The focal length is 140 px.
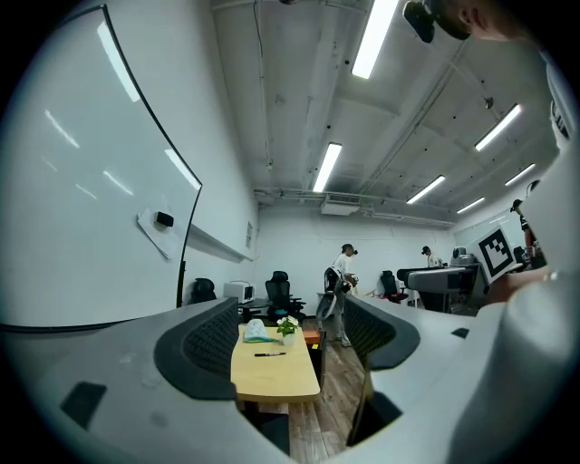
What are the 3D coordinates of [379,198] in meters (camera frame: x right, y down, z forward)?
(2.178, -0.844, 3.084)

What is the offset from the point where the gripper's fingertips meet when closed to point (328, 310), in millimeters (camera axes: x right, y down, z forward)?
(581, 1260, 1944)

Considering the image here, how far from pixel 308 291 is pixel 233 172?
3.011 meters

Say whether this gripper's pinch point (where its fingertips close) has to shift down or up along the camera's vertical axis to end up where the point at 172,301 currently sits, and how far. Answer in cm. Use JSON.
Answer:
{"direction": "down", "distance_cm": 35.3}

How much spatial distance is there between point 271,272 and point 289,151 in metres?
2.763

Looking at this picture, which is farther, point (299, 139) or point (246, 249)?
point (246, 249)

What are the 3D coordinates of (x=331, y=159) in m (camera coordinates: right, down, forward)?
(0.600, -1.123, 1.969)

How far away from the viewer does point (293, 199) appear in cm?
398.8

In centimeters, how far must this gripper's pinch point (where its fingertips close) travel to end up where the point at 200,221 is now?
134.6

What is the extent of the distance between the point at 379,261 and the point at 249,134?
433.4 cm

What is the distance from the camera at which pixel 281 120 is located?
5.875 feet

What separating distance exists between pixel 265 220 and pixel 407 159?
4.027 m

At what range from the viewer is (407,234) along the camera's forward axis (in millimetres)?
3904

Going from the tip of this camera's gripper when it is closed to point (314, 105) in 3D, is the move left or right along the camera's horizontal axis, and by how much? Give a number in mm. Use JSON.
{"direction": "right", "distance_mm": 304}

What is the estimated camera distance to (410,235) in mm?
3904

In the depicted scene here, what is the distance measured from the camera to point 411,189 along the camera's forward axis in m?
3.558

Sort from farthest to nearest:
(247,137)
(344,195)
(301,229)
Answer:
1. (301,229)
2. (344,195)
3. (247,137)

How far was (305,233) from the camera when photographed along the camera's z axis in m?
3.739

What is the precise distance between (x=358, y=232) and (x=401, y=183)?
6.589 ft

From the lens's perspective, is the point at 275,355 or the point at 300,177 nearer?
the point at 275,355

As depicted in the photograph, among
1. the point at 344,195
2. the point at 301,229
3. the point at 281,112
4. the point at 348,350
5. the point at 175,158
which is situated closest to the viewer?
the point at 175,158

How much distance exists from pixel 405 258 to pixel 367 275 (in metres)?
1.580

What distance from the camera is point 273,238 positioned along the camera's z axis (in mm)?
3650

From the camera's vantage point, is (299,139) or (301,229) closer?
(299,139)

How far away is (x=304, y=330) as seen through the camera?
7.614 feet

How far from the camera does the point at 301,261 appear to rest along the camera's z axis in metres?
3.472

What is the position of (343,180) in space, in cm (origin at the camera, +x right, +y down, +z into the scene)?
(130.8, -132.6, 335.3)
